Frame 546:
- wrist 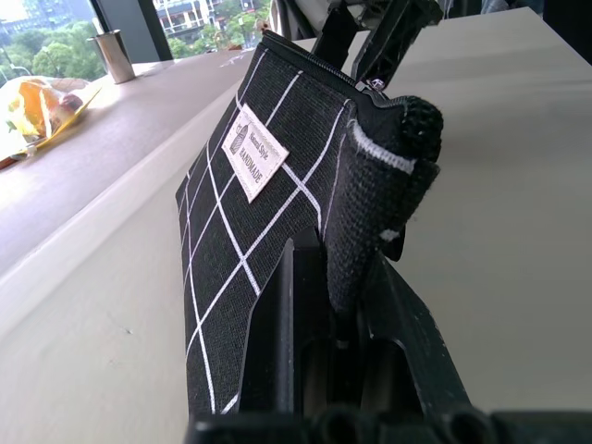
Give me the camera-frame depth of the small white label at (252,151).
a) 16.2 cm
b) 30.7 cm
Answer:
a
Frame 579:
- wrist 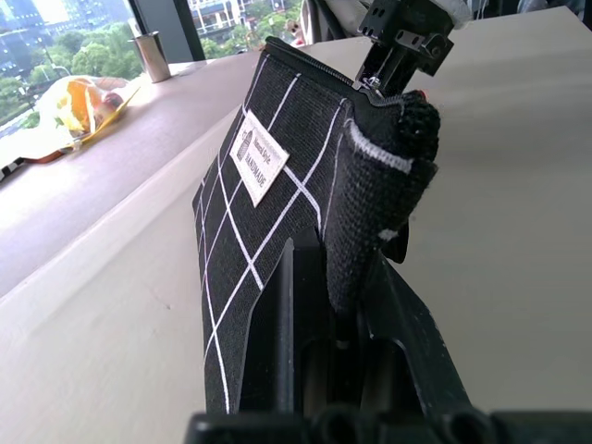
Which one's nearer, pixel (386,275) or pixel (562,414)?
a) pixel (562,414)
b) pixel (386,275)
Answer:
a
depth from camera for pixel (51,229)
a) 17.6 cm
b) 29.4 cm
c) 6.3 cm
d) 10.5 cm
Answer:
b
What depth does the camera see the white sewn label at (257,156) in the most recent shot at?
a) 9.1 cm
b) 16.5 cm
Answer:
b
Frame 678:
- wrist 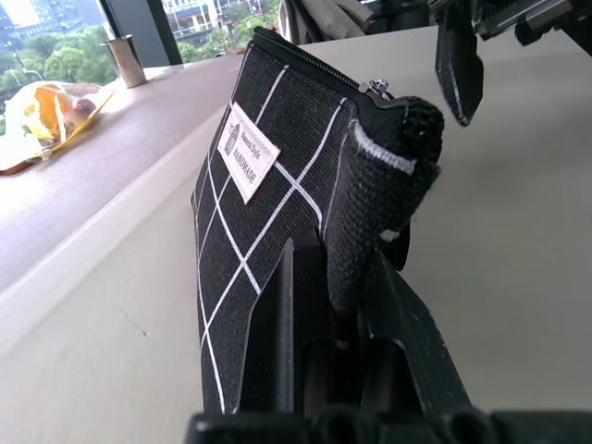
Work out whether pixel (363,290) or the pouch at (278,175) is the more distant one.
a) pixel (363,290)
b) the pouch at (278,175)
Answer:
b
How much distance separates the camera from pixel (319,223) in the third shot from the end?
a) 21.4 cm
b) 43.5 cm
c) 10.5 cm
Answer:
c
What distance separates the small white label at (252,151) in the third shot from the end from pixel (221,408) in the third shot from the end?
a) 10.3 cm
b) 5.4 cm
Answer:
a
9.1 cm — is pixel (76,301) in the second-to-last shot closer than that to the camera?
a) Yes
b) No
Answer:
b
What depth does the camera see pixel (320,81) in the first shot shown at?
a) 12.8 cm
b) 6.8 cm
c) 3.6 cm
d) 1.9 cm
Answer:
a
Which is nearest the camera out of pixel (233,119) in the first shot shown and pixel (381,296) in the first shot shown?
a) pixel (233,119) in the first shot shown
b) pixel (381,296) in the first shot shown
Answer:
b
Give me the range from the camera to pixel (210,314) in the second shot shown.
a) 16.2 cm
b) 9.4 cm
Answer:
a
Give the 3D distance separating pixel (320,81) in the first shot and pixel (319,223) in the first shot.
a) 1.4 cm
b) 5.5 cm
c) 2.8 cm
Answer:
b
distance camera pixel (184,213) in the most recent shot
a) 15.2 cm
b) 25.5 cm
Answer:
b
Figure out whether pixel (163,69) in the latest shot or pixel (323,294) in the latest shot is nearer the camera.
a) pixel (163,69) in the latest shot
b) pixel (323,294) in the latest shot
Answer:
b
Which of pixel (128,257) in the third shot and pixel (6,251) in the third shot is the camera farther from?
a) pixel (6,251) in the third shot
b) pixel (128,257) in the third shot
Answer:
a
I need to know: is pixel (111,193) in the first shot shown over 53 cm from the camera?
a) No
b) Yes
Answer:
a
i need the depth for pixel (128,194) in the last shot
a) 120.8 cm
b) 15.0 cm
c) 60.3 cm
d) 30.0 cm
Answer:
d
